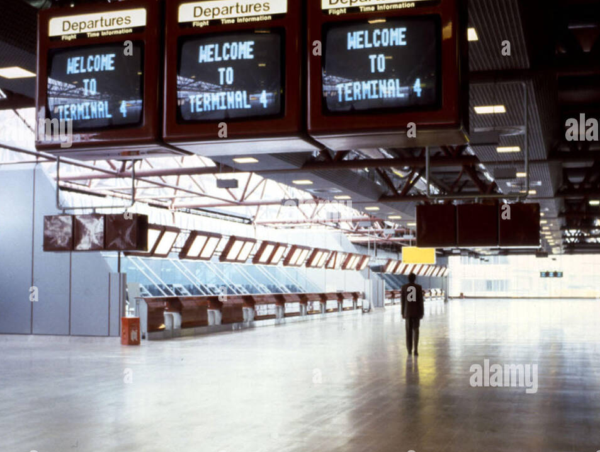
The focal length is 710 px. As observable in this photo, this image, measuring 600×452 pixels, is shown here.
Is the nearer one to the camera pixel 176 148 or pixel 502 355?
pixel 176 148

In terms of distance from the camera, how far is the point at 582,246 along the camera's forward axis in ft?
199

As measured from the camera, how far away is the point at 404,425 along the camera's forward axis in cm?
880

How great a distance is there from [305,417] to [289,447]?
6.17 ft

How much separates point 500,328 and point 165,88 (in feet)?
82.2

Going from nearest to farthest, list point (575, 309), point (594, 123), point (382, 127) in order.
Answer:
point (382, 127) < point (594, 123) < point (575, 309)

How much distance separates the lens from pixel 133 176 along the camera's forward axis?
32.9 ft

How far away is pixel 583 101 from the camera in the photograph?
15.7 metres

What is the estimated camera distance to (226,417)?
9.40 meters

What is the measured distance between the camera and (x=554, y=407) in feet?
32.8

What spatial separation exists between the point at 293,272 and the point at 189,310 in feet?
52.1

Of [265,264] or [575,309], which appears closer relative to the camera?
[265,264]

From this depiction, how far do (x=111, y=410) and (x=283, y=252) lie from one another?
28.7m

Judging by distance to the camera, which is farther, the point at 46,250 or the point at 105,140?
the point at 46,250

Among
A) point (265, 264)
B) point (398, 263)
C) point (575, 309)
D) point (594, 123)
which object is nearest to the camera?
point (594, 123)

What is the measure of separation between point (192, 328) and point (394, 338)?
25.6ft

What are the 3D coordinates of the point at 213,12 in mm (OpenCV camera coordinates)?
(-659, -1634, 5461)

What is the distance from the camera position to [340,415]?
9.55 meters

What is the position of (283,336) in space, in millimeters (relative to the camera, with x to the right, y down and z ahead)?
(-585, 3953, 25235)

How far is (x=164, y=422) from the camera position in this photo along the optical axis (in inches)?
357

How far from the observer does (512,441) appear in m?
7.81

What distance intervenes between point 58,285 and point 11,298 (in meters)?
2.02

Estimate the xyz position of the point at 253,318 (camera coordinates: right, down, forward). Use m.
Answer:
(-2.12, 4.22, 32.10)
